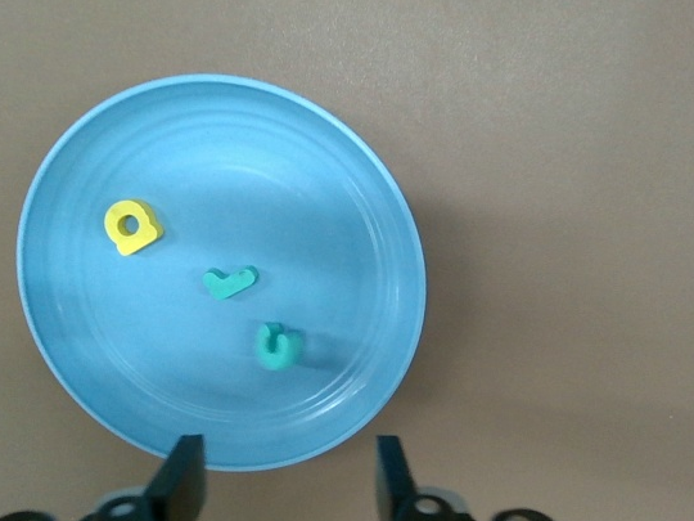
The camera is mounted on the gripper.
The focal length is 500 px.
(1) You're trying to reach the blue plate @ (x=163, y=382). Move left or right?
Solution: left
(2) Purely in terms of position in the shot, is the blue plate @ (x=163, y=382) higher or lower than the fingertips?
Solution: higher
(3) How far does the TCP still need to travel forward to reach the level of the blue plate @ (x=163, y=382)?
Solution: 11.2 centimetres
